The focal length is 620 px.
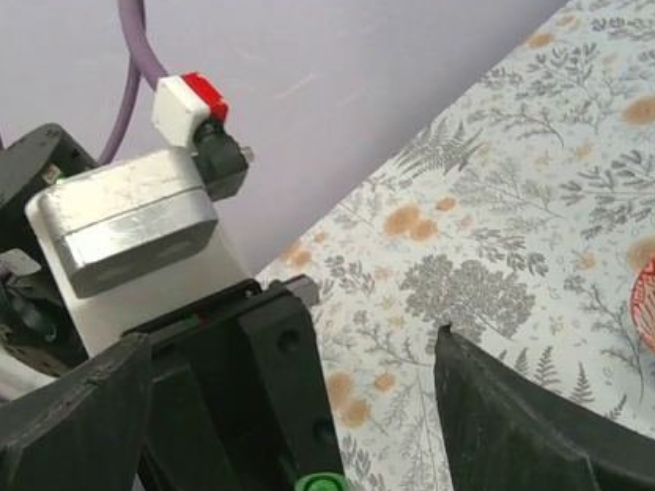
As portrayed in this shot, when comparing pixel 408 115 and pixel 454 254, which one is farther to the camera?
pixel 408 115

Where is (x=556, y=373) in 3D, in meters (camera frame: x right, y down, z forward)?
(0.176, 0.099, 0.480)

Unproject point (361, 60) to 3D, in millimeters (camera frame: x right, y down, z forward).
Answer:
(42, -231, 783)

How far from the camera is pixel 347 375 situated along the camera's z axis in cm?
60.5

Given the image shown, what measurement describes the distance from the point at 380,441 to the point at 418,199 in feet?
0.989

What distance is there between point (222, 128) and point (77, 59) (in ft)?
1.823

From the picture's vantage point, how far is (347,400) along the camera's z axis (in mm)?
582

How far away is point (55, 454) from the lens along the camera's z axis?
0.085m

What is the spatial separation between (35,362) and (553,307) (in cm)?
40.0

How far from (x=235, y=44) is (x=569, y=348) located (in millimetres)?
487

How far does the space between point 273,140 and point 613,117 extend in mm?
385

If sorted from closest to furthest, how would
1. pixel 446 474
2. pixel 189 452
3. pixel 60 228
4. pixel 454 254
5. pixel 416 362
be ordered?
pixel 60 228, pixel 189 452, pixel 446 474, pixel 416 362, pixel 454 254

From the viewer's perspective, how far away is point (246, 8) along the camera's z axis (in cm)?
70.6

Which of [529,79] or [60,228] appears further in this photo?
[529,79]

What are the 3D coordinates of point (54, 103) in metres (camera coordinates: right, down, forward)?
(-0.300, -0.156, 0.668)

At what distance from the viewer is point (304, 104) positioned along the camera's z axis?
2.559 feet

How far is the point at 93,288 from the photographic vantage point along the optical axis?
0.574 feet

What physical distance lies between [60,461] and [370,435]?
480 millimetres

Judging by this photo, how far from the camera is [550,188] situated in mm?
614

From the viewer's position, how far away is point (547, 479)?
3.13 inches

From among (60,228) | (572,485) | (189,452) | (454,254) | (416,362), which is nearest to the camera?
(572,485)

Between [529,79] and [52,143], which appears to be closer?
[52,143]

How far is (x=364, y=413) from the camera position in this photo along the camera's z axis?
561 millimetres
